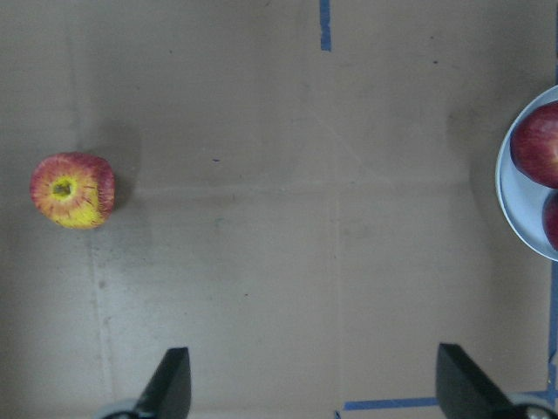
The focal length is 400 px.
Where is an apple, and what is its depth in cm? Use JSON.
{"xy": [72, 183], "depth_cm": 35.0}
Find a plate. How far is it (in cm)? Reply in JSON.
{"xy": [521, 196], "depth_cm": 41.2}
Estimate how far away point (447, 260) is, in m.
0.425
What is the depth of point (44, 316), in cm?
42.2
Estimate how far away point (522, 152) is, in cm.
37.0
